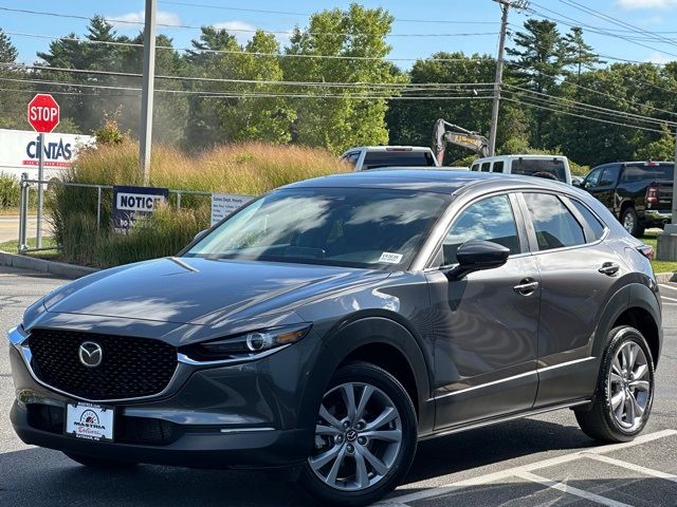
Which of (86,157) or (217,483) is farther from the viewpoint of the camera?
(86,157)

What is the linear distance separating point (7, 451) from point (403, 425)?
7.89 ft

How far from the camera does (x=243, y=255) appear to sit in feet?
21.3

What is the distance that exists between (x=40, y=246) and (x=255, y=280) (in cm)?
1648

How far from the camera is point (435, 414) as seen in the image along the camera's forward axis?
19.7 ft

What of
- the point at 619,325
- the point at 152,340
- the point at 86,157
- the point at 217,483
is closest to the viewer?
the point at 152,340

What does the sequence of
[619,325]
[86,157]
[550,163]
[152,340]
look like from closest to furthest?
[152,340]
[619,325]
[86,157]
[550,163]

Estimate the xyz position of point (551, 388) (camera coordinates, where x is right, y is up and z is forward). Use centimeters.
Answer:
(123, -78, 680)

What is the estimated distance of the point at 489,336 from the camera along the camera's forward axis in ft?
20.8

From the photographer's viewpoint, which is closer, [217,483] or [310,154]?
[217,483]

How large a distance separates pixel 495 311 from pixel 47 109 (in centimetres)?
1965

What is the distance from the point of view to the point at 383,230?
6383 millimetres

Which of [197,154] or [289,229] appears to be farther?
[197,154]

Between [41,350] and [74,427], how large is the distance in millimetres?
447

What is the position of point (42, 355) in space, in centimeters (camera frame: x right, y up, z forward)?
(-139, -48, 556)

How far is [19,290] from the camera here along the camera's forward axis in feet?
51.6

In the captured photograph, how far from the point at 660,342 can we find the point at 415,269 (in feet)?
8.59

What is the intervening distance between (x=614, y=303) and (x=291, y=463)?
9.37 feet

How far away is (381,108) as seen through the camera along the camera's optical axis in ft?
253

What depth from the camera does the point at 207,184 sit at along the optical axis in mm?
19969

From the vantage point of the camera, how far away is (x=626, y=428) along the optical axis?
746 centimetres

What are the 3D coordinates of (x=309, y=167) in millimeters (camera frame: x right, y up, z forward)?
(-510, 1512, 20734)

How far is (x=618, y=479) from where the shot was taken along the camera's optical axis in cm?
652
